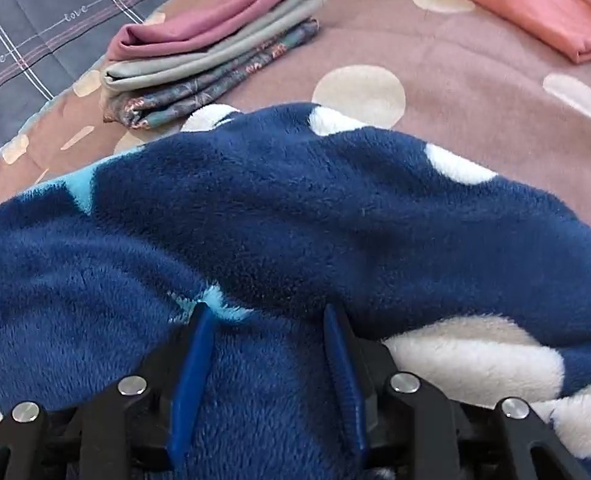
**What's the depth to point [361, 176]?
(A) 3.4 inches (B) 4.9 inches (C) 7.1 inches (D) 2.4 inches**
B

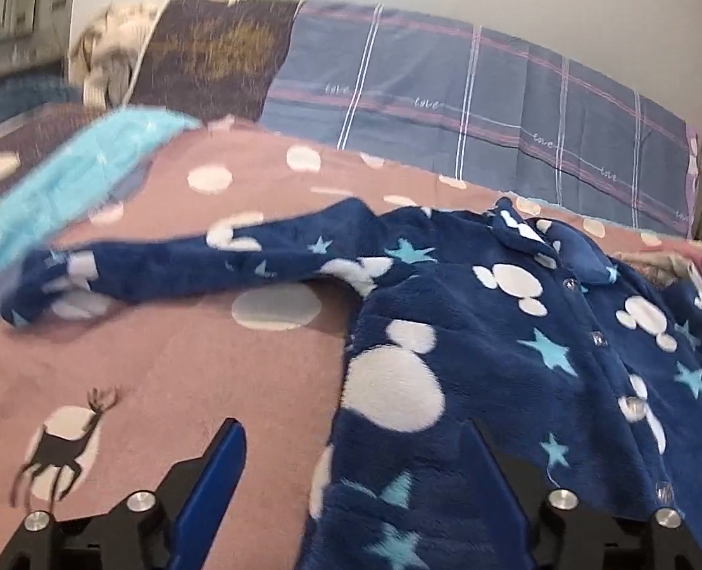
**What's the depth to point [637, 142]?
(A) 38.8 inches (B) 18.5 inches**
A

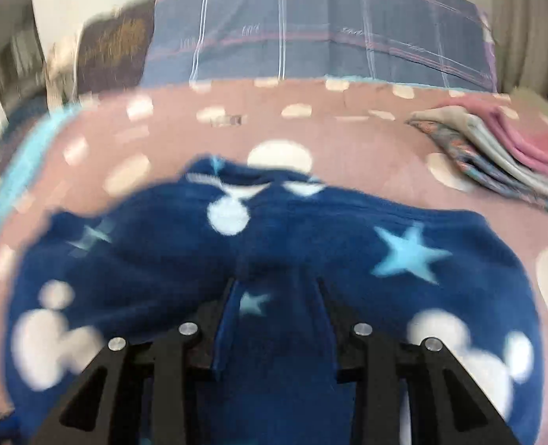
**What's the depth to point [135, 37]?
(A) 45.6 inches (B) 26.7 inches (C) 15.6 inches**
B

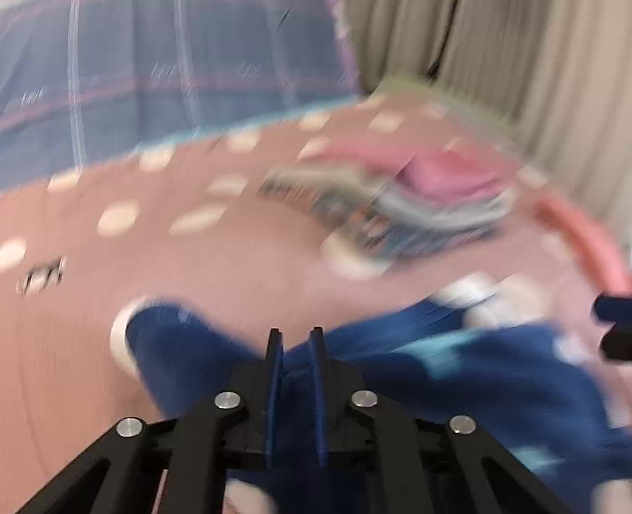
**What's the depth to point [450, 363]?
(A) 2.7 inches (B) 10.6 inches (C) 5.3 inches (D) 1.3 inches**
C

